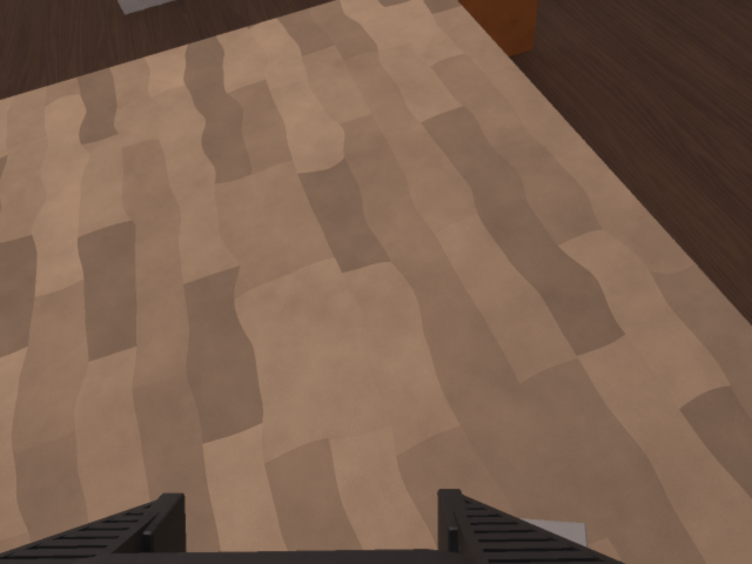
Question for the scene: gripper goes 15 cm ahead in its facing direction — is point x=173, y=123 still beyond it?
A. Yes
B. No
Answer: A. Yes
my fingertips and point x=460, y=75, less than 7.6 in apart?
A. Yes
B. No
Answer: B. No
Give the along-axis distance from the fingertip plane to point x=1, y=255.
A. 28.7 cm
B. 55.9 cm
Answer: A. 28.7 cm
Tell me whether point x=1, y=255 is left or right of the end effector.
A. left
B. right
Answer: A. left
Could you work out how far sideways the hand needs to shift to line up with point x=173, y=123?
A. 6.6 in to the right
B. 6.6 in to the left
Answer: B. 6.6 in to the left
